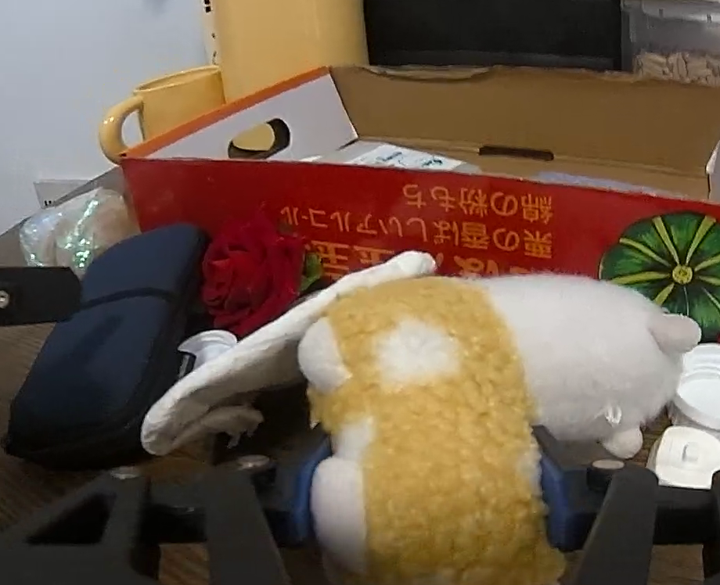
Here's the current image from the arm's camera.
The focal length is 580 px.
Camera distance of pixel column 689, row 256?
Approximately 18.0 cm.
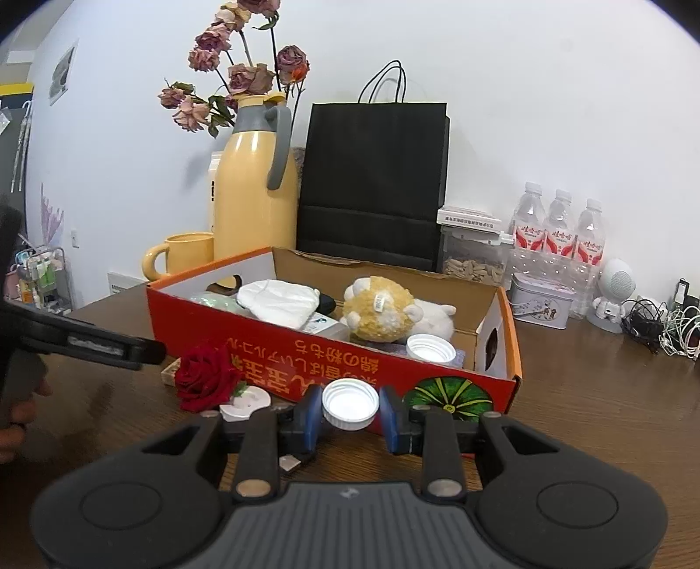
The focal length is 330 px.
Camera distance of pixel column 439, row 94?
Approximately 51.3 cm.
